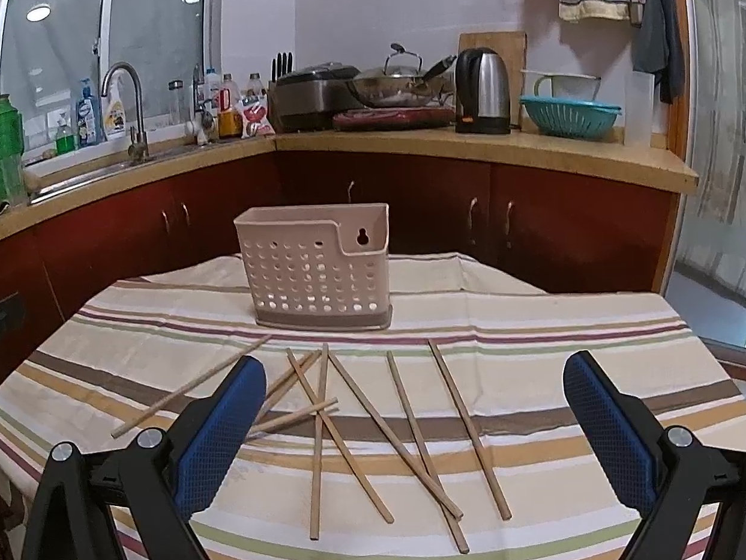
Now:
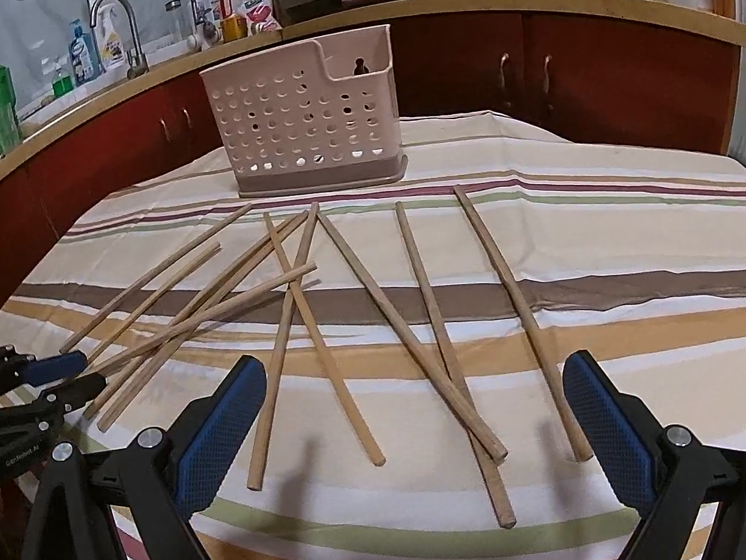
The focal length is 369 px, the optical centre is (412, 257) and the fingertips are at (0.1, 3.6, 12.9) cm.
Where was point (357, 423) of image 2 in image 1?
[375, 499]
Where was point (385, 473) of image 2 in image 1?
[393, 528]
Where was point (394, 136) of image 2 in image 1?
[386, 295]
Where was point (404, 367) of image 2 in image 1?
[400, 469]
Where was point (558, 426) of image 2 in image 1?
[492, 502]
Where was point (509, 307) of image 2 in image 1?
[465, 433]
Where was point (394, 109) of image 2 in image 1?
[387, 272]
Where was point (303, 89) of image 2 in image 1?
[321, 256]
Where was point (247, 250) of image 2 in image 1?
[278, 378]
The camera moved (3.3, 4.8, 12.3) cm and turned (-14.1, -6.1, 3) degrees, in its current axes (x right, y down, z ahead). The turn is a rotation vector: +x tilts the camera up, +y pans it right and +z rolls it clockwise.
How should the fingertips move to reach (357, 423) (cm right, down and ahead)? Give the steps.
In image 1: (375, 499)
Lens distortion: noticeable, but triangulation still works here
Without the rotation = (375, 499) rotated by (14.1, 6.1, -3) degrees = (426, 385)
Parallax in x = 426 - 357 = 69 px
Pixels from centre = 426 - 412 = 14 px
Depth = (focal length × move right - pixels from centre × move ahead) / parallax = (369 × 3.3 - 14 × 12.3) / 69 = (1217.7 - 172.2) / 69 = 1045.5 / 69 = 15.2 cm
Right of the camera ≈ -2.5 cm
Down from the camera ≈ 7.4 cm
Offset = (right, down, depth) - fingertips = (-2.5, 7.4, 15.2) - (0.1, 3.6, 12.9) = (-2.6, 3.8, 2.3) cm
If I closed now, would that point be between the fingertips? no
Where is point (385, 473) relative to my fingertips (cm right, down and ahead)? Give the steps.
In image 1: (393, 528)
Lens distortion: too large to triangulate
Depth by eye ≈ 13.6 cm
Right of the camera ≈ -1.2 cm
Down from the camera ≈ 9.1 cm
Offset = (right, down, depth) - fingertips = (-1.2, 9.1, 13.6) - (0.1, 3.6, 12.9) = (-1.3, 5.5, 0.7) cm
If I closed now, would that point be between the fingertips? no
